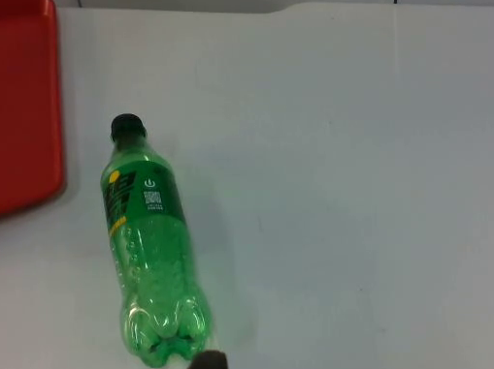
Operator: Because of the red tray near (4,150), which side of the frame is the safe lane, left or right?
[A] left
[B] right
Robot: B
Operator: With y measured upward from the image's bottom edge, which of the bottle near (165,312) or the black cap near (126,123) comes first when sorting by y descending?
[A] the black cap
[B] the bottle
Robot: A
